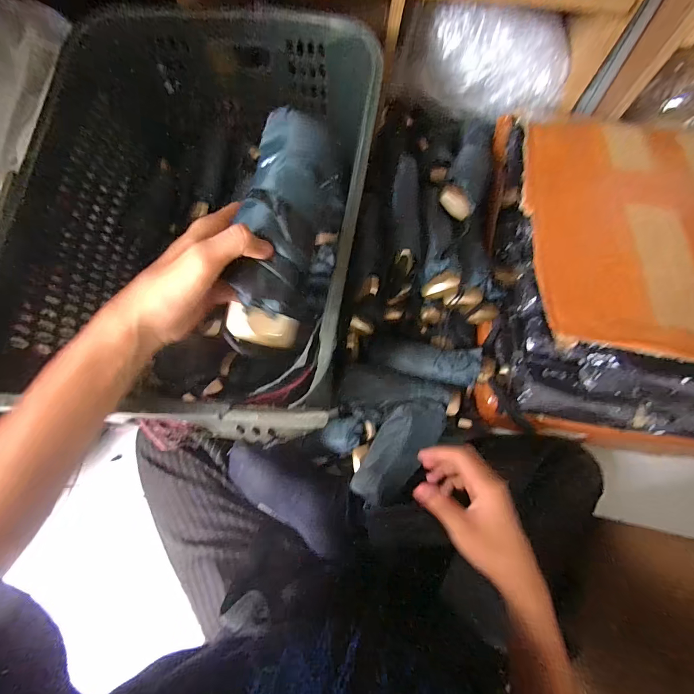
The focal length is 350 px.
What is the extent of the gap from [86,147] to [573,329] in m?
0.669

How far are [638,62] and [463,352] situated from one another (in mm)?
573

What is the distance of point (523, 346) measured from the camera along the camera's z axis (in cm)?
48.9

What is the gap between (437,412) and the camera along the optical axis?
0.481 meters

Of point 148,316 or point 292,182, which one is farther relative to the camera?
point 292,182

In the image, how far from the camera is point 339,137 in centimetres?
56.8

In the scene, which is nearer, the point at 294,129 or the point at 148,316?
the point at 148,316

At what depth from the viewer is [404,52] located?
66.3 centimetres

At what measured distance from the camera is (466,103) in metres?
0.677

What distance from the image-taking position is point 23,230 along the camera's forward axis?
1.361 feet

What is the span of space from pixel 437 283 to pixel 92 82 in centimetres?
55.3

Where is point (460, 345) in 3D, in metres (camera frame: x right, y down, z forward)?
(0.167, -0.002, 0.511)

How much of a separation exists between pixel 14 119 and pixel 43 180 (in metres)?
0.158

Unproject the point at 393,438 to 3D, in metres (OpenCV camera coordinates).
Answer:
(0.063, 0.125, 0.478)

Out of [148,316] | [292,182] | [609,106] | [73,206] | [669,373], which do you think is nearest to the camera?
[148,316]

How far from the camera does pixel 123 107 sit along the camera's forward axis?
1.758 ft

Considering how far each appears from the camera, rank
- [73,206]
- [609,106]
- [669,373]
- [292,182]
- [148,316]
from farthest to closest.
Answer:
[609,106]
[73,206]
[669,373]
[292,182]
[148,316]

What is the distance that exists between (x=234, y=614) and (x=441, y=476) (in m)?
0.302

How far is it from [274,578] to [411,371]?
34.0 centimetres

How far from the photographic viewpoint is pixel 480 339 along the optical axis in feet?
1.688

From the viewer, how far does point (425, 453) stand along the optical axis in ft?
1.211

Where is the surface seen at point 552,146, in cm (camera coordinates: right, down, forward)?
(32.9, -32.2, 56.0)

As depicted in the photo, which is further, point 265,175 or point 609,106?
point 609,106
